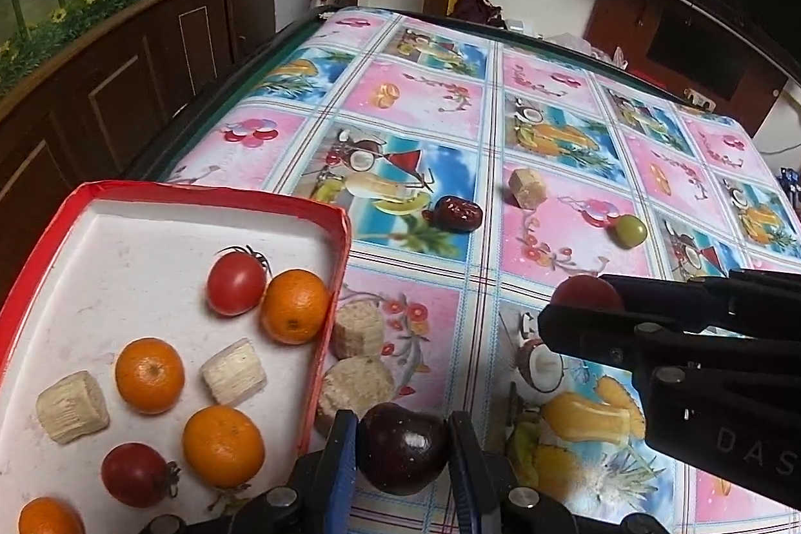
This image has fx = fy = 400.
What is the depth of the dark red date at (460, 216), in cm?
25.1
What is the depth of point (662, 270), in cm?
25.8
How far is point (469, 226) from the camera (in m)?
0.243
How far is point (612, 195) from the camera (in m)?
0.296
